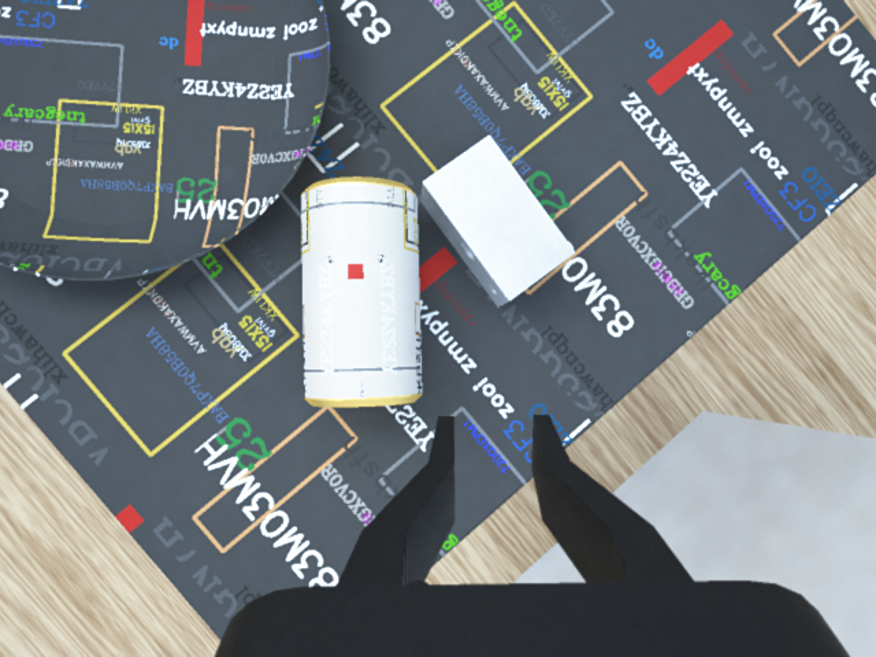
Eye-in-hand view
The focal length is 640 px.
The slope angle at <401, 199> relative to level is 48°.
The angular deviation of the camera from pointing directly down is 5°.
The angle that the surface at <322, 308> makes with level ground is 37°.
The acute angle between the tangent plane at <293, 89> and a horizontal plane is 27°.
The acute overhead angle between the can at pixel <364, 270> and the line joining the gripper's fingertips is 89°.
